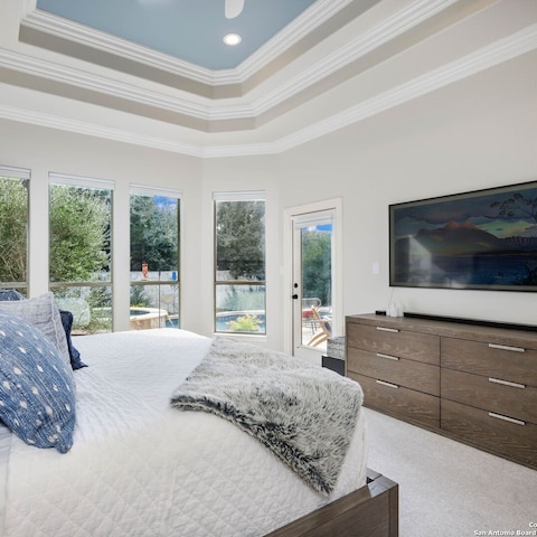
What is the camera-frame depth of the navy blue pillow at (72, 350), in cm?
199.0
